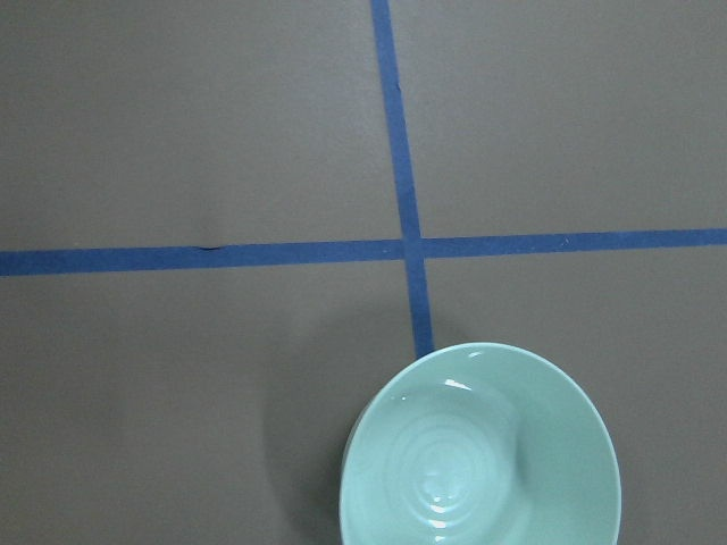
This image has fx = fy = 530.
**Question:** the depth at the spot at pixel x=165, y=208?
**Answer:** 0.238 m

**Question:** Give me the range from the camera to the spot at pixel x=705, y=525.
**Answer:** 0.288 m

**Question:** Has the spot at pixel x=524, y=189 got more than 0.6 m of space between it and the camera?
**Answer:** no

